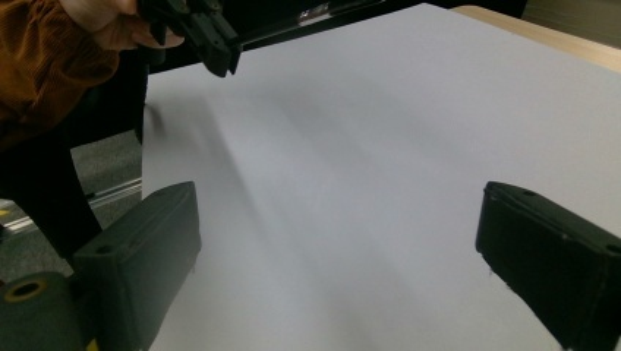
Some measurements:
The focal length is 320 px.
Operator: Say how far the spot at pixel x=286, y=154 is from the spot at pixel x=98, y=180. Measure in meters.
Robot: Just about 1.430 m.
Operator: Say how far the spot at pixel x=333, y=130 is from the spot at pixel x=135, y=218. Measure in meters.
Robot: Just about 0.265 m.
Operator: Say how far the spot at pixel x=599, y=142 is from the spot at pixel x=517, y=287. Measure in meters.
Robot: Just about 0.273 m.
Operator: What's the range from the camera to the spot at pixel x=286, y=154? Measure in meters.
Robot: The depth is 0.307 m.
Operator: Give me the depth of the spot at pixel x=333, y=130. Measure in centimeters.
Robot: The camera is 32.4 cm from the spot at pixel x=333, y=130.
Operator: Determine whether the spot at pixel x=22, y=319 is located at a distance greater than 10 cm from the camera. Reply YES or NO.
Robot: NO
